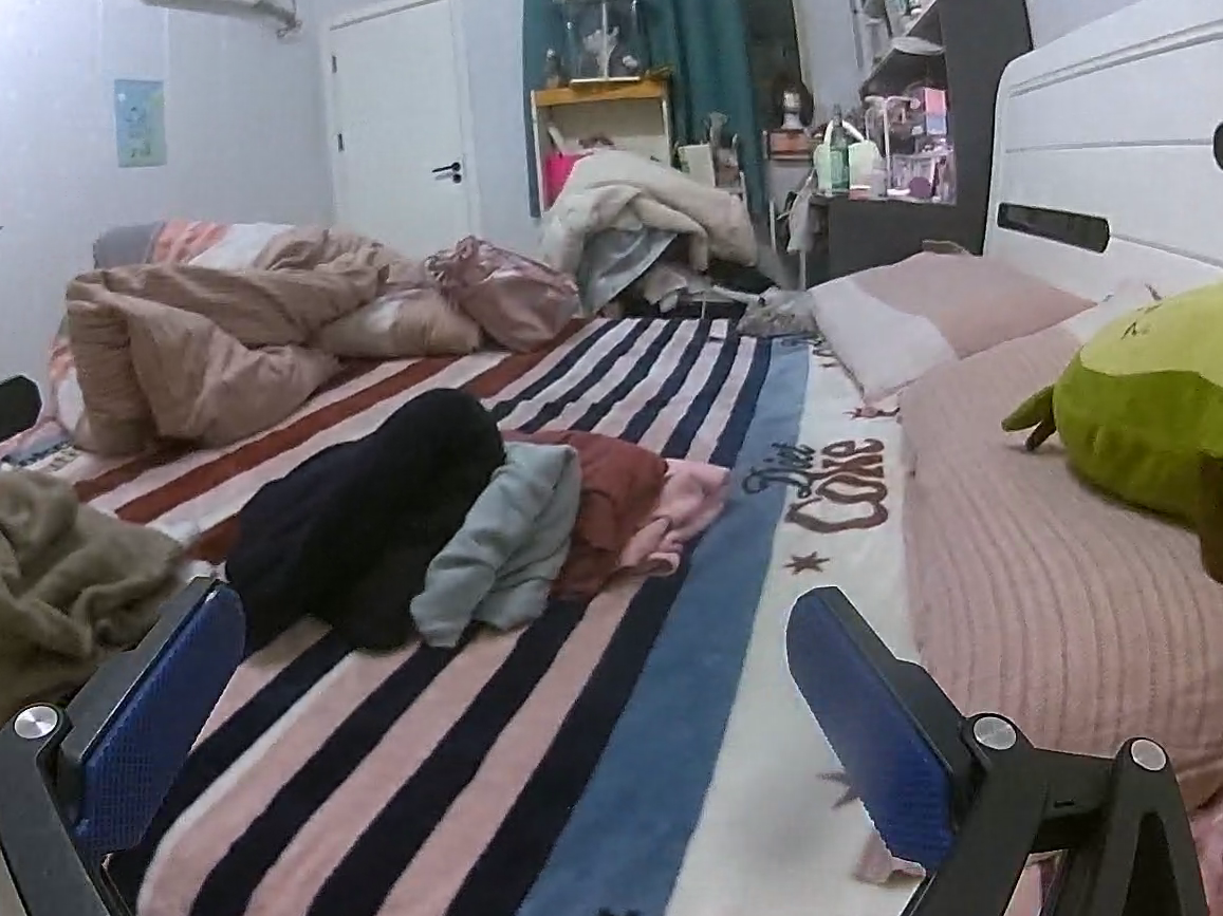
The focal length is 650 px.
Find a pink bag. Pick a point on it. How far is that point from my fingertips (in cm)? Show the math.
Where the fingertips would meet: at (519, 582), depth ≈ 12.9 cm
Pink bag: at (521, 302), depth ≈ 123.9 cm
Forward = object depth - fingertip depth = 123.9 - 12.9 = 111.0 cm
Right of the fingertips ≈ 1.3 cm
Down from the fingertips ≈ -22.8 cm
Straight-line distance = √(forward² + right² + down²) = √(111.0² + 1.3² + (-22.8)²) = 113.3 cm
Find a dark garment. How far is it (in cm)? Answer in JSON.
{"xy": [339, 541], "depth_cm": 45.9}
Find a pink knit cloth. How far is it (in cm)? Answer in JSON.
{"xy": [691, 498], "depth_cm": 57.4}
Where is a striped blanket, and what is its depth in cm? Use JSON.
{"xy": [597, 832], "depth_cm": 28.1}
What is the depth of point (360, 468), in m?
0.490
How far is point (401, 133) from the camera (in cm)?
338.7
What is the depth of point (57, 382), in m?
0.998
